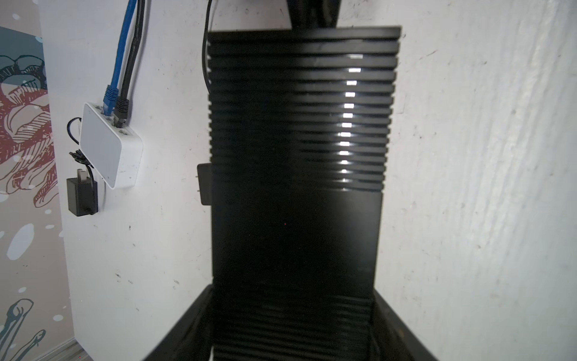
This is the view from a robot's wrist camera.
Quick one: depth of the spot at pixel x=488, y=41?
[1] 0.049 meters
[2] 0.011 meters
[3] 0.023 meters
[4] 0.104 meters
4
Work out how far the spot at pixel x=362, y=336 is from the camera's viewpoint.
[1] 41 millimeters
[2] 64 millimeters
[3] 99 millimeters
2
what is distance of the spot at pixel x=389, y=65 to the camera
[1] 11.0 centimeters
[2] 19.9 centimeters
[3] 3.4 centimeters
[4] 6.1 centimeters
4
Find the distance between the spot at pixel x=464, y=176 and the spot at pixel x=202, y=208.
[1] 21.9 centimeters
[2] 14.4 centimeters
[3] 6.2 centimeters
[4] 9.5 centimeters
1
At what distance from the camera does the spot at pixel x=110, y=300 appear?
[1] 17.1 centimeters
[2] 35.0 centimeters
2
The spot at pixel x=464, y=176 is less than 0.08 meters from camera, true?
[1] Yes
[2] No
2
